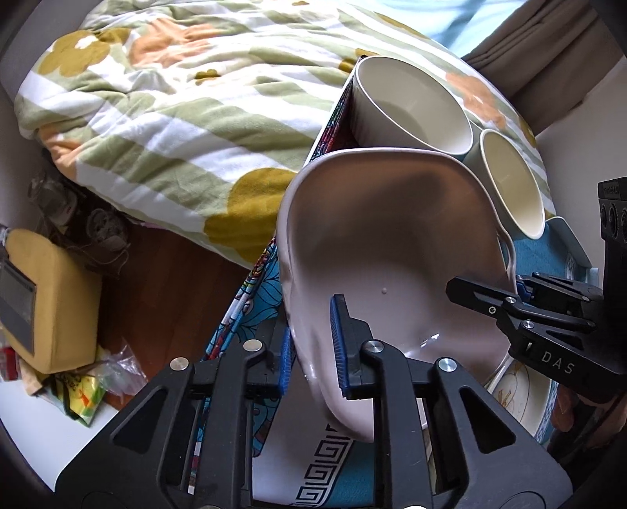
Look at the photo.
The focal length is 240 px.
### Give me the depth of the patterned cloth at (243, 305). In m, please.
Relative to the camera, the patterned cloth at (243, 305) sits at a depth of 0.113 meters.

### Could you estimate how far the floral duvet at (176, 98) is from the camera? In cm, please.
The floral duvet at (176, 98) lies at roughly 36.2 centimeters from the camera.

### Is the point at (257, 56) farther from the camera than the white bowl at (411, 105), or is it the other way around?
From the camera's viewpoint, the farther of the point at (257, 56) and the white bowl at (411, 105) is the point at (257, 56).

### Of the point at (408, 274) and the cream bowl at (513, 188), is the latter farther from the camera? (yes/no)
Yes

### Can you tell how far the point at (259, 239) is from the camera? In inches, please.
Looking through the camera, the point at (259, 239) is about 15.1 inches away.

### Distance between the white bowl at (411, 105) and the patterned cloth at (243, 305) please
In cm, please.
The white bowl at (411, 105) and the patterned cloth at (243, 305) sit about 21.9 centimeters from each other.

